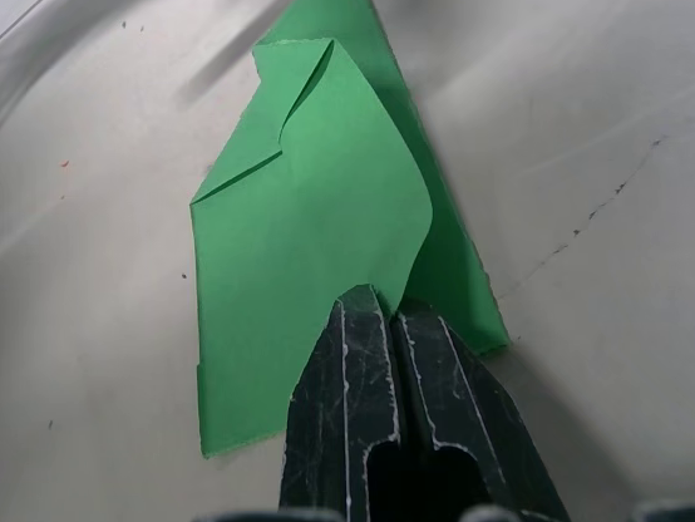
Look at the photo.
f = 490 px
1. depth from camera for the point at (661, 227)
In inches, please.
Roughly 3.1 in.
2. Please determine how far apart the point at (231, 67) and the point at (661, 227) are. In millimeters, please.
126 mm or so.
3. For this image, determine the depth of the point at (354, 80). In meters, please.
0.120 m or so.
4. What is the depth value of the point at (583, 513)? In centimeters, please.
It's roughly 7.1 cm from the lens.
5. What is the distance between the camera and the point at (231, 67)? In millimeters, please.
150 mm or so.
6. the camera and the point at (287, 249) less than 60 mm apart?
no
